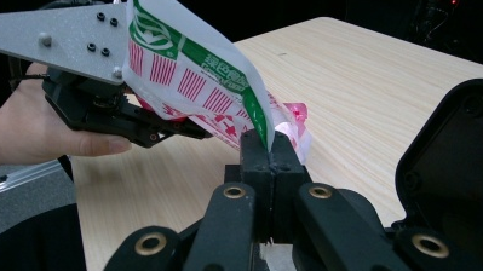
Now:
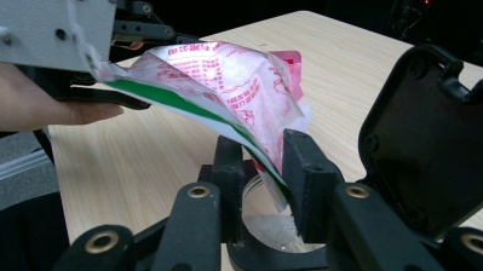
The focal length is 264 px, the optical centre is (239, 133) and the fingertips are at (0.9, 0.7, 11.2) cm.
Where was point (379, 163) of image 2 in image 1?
[420, 203]
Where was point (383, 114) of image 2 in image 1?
[426, 151]
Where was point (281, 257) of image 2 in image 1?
out of view
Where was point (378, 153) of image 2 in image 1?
[420, 192]
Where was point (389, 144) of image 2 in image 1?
[434, 183]
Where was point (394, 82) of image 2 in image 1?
[441, 117]
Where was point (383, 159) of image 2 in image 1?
[426, 198]
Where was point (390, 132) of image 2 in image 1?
[435, 170]
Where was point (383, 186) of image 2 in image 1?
[423, 227]
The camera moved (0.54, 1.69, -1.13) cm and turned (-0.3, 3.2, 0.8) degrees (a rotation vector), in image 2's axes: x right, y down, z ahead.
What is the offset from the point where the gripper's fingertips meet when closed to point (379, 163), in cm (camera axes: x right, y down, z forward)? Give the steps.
Match in image 1: (420, 203)
Lens distortion: small
Corrected for the turn = (420, 203) rotated by (0.3, -3.2, -0.8) degrees = (400, 197)
Disparity in y = 197 - 163 = 34 px
Pixels from centre = 197 - 133 = 64 px
Depth = (focal length * move down - pixels from centre * move ahead) / disparity = (264 * 1.69 - 64 * (-1.13)) / 34 = (446.16 - (-72.32)) / 34 = 518.48 / 34 = 15.2 cm
Right of the camera = (x - centre x) * depth / focal length = (379 - 239) * 15.2 / 264 = 8.1 cm
Down from the camera = (y - centre y) * depth / focal length = (163 - 133) * 15.2 / 264 = 1.7 cm
From the fingertips = (right, down, depth) - fingertips = (8.1, 1.7, 15.2) - (0.9, 0.7, 11.2) = (7.2, 1.0, 4.0) cm
Between the fingers? no
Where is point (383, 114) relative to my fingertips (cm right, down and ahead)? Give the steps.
Match in image 1: (426, 151)
Lens distortion: small
Corrected for the turn = (426, 151) rotated by (0.3, -3.2, -0.8) degrees = (405, 147)
Disparity in y = 147 - 114 = 33 px
Pixels from centre = 147 - 133 = 14 px
Depth = (focal length * move down - pixels from centre * move ahead) / disparity = (264 * 1.69 - 14 * (-1.13)) / 33 = (446.16 - (-15.82)) / 33 = 461.98 / 33 = 14.0 cm
Right of the camera = (x - centre x) * depth / focal length = (383 - 239) * 14.0 / 264 = 7.6 cm
Down from the camera = (y - centre y) * depth / focal length = (114 - 133) * 14.0 / 264 = -1.0 cm
From the fingertips = (right, down, depth) - fingertips = (7.6, -1.0, 14.0) - (0.9, 0.7, 11.2) = (6.7, -1.7, 2.8) cm
Between the fingers? no
